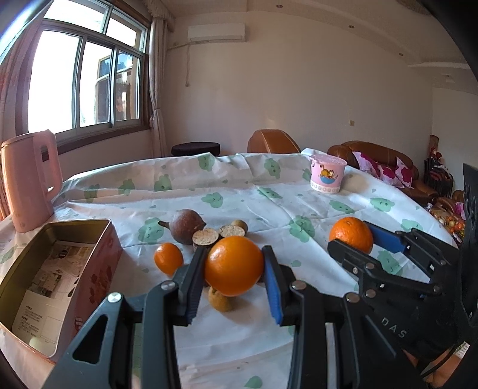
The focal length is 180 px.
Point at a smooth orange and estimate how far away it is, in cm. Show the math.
Location: (234, 265)
Edges: (213, 288), (253, 242)
Size in the image = √((253 − 213)² + (288 − 242)²) = 61 px
True size ≈ 3.6 cm
Depth = focal length × true size / size in the image = 180 × 3.6 / 61 = 10.6 cm
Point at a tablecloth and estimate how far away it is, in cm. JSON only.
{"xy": [269, 197], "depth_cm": 38.2}
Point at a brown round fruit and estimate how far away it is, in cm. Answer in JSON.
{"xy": [187, 226], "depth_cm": 22.1}
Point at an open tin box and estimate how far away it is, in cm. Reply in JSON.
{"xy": [90, 257], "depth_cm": 13.5}
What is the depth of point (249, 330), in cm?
13.3
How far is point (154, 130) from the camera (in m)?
2.050
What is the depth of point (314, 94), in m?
2.090
